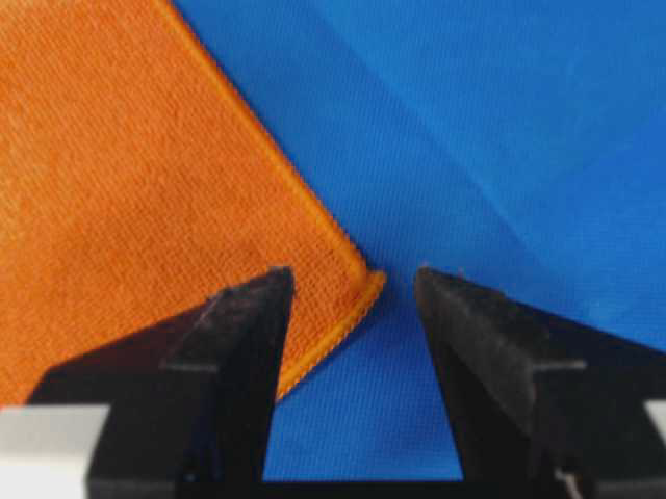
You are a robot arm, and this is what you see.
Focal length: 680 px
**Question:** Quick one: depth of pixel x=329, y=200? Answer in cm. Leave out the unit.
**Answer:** 19.7

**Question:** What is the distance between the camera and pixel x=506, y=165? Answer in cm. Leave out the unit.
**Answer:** 19.3

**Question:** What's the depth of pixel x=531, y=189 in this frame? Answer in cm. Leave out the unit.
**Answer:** 19.1

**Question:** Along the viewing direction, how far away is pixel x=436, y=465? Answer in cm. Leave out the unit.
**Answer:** 18.5

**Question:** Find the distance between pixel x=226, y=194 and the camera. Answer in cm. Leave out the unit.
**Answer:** 19.9

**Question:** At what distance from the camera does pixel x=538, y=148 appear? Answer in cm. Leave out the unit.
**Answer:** 19.1

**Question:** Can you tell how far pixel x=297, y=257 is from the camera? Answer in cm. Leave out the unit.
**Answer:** 19.4

